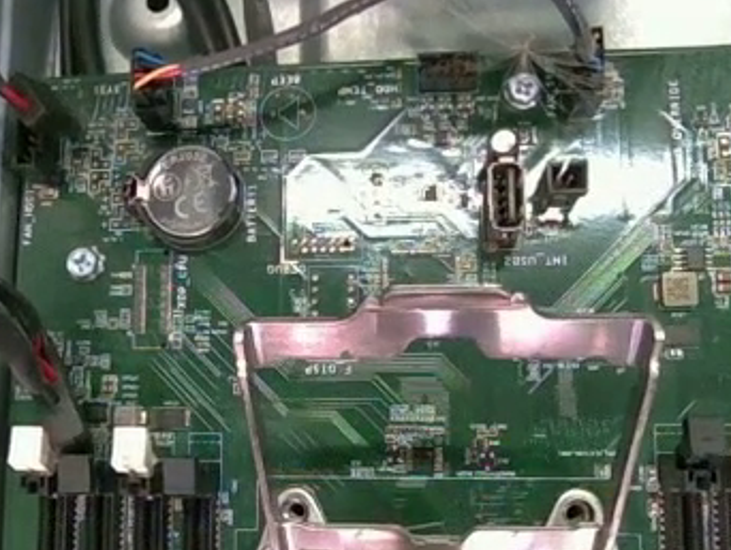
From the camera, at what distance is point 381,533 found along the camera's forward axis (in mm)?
155

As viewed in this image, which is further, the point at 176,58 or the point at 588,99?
the point at 176,58

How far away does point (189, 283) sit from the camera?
17.9cm

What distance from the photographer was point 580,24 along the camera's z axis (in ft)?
0.464

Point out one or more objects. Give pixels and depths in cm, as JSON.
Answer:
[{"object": "cpu cover", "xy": [520, 317], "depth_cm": 11.9}]

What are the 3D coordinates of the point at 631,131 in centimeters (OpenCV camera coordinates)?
(5.5, -2.9, 18.2)

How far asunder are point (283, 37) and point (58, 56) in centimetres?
7.4

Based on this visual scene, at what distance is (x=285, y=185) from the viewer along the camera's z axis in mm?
183

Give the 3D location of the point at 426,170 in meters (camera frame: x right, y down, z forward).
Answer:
(0.013, -0.022, 0.182)

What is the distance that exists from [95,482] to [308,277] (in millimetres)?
60

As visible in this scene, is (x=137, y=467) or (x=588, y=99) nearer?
(x=137, y=467)

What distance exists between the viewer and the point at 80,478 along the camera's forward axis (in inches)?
5.97

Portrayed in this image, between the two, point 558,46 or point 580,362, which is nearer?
point 580,362

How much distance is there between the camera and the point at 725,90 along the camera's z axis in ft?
0.599

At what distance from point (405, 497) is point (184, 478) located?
4.5 centimetres

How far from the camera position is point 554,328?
120mm

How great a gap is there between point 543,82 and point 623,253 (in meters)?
0.040

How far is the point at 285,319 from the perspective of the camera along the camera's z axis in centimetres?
12.3
